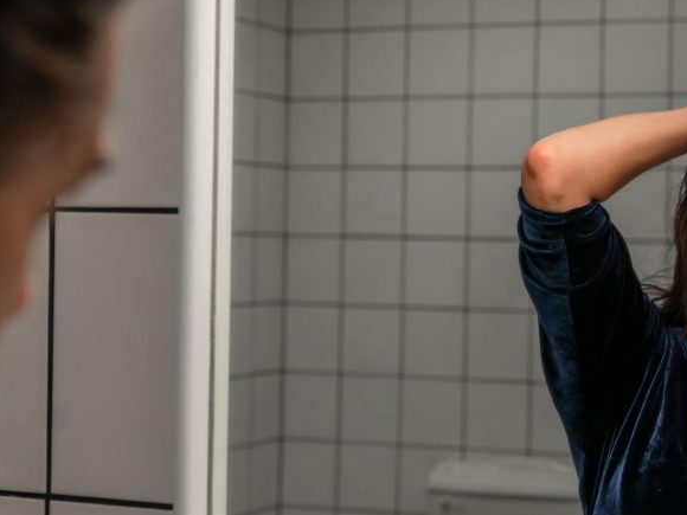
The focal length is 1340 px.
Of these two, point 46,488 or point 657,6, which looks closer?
point 657,6

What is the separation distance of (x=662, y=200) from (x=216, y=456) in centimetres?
41

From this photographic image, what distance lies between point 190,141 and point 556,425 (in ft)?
1.19

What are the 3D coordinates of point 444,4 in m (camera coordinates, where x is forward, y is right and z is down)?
(0.99, 0.07, -0.19)

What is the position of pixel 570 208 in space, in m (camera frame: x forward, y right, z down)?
(0.94, 0.16, -0.03)

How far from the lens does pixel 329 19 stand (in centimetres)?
103

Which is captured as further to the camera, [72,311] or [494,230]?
[72,311]

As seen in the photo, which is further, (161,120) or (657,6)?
(161,120)

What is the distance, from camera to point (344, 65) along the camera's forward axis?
102 cm

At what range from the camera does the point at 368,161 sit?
3.32 feet

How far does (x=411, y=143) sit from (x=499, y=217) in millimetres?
88

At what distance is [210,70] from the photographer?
1067 millimetres

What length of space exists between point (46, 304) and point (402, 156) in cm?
35

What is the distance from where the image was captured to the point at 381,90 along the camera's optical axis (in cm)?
101

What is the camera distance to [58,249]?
1.15 metres

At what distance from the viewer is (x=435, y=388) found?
100 cm

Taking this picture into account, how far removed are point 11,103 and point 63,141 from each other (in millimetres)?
29

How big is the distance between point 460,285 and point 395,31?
0.20 m

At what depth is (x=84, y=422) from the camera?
3.73ft

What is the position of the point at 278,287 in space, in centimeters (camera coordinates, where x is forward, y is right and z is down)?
(105, -5, 2)

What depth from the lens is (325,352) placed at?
1037 mm
